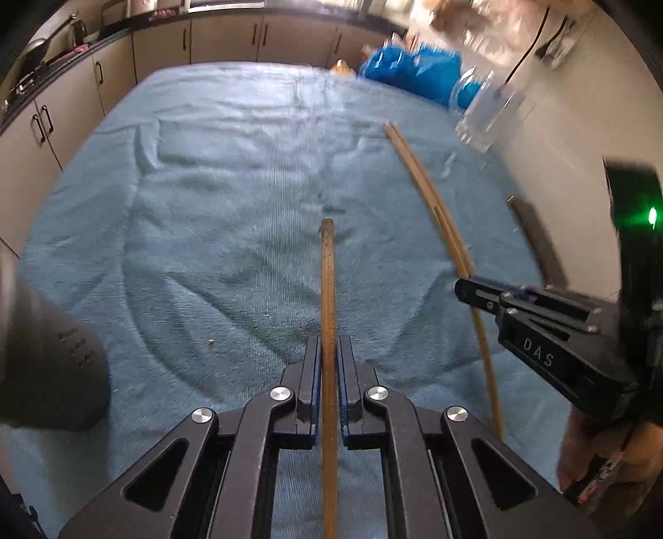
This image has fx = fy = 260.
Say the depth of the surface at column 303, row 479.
Roughly 0.113 metres
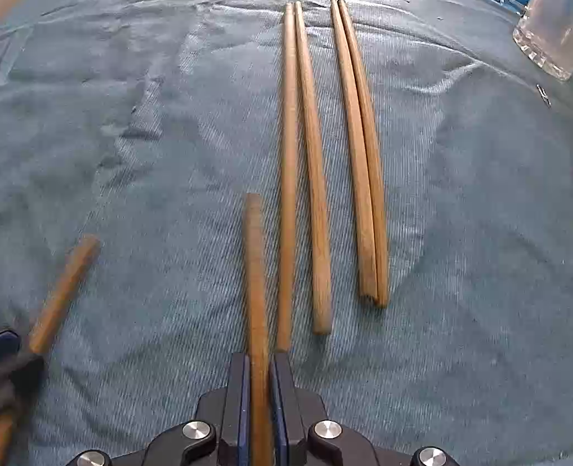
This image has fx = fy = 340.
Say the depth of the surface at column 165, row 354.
Roughly 0.121 metres
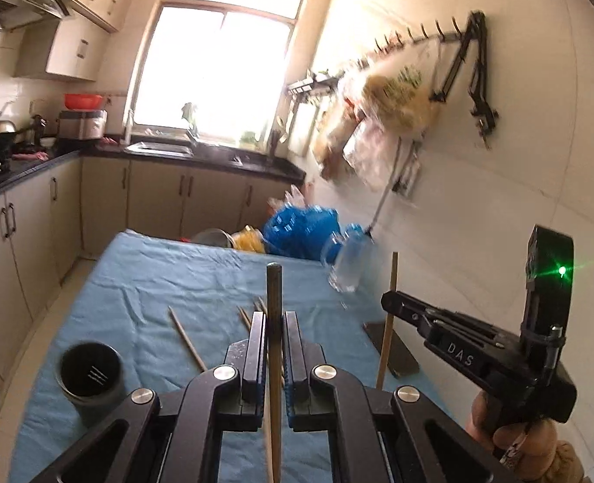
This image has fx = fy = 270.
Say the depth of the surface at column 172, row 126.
Roughly 1.834 metres
